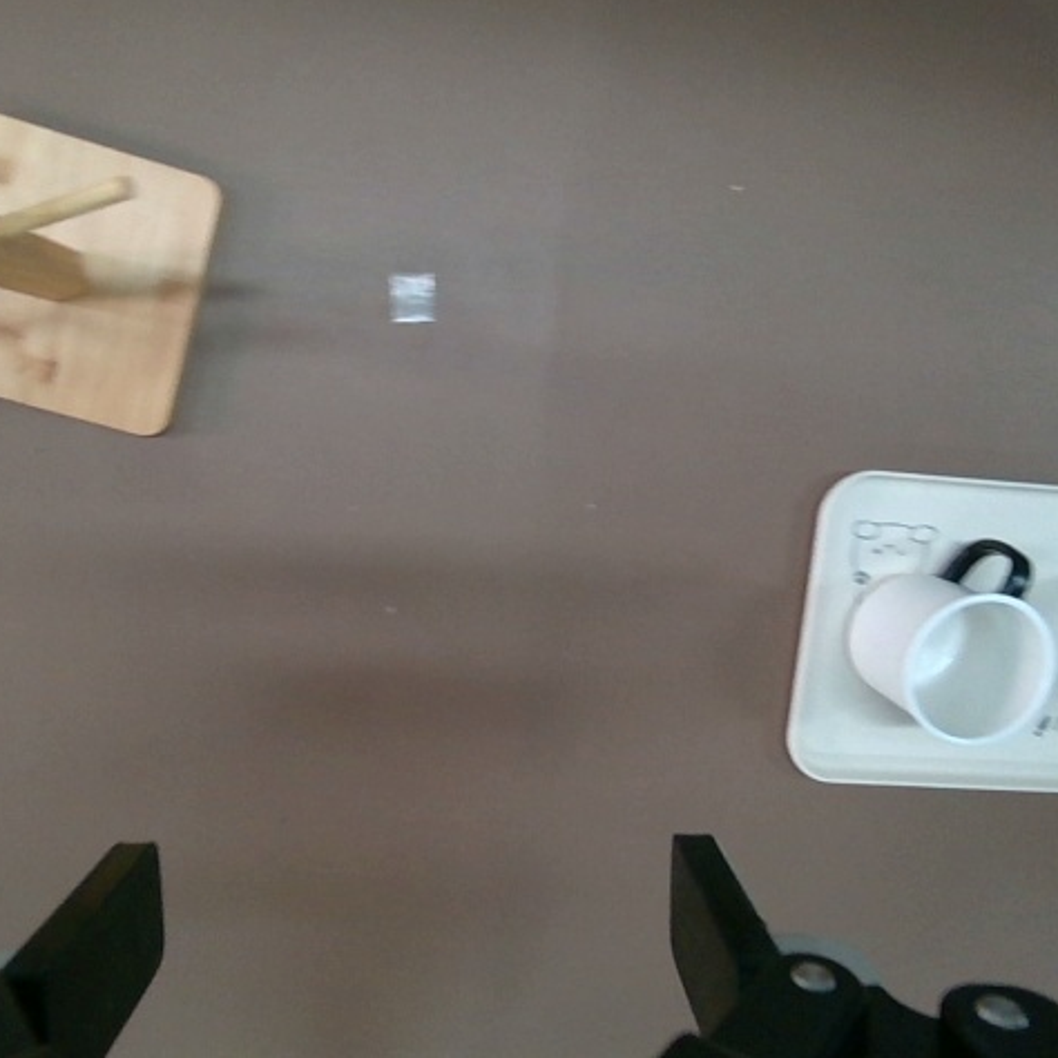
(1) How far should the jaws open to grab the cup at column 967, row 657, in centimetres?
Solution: About 11.2 cm
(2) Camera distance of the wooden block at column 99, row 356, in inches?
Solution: About 20.7 in
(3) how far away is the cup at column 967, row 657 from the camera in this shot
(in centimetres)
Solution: About 60.5 cm
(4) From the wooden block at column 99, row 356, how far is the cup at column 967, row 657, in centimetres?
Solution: About 61.4 cm
